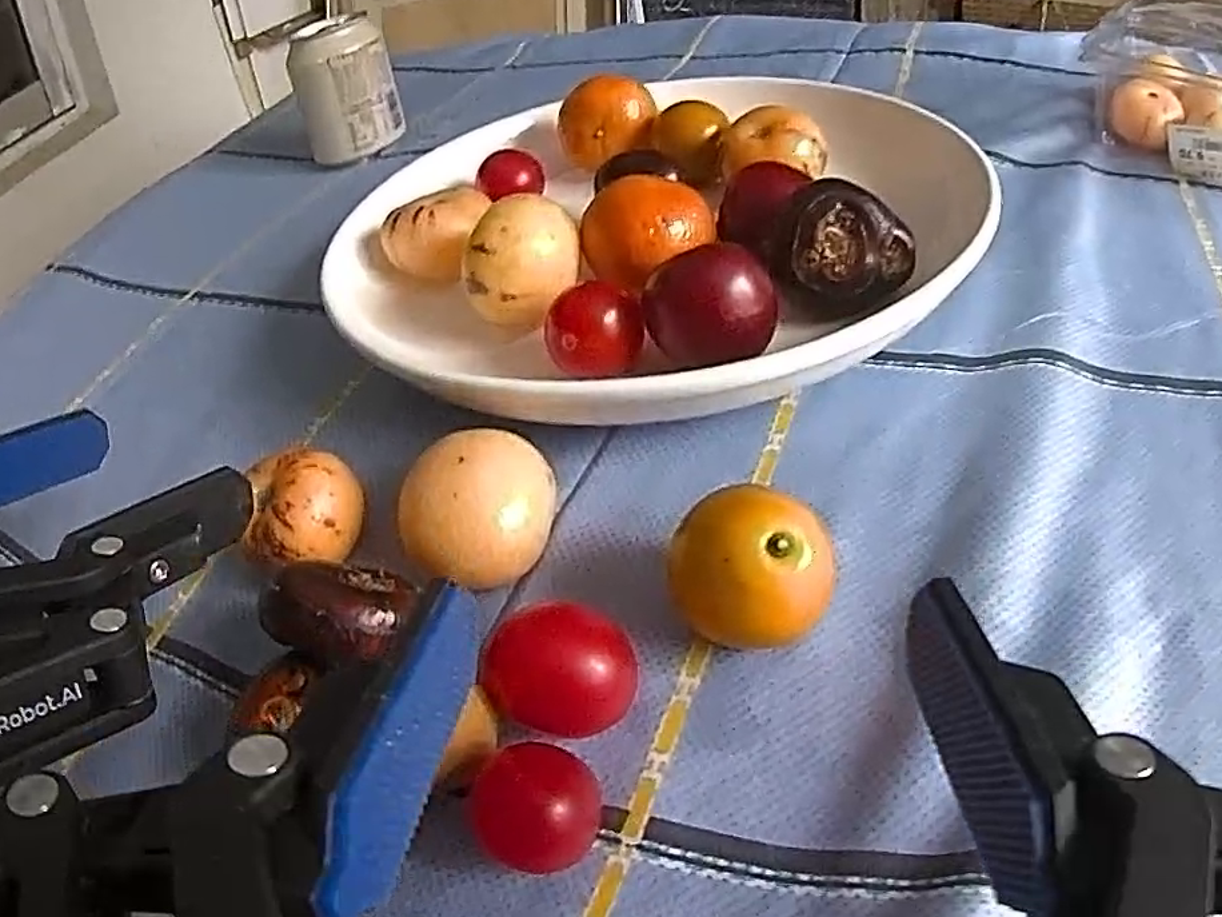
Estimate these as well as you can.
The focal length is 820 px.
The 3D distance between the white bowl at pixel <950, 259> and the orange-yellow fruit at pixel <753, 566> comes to 0.129 m.
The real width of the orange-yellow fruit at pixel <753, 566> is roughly 0.036 m.
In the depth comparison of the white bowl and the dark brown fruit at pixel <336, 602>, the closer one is the dark brown fruit.
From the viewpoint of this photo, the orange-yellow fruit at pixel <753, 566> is 0.165 m away.
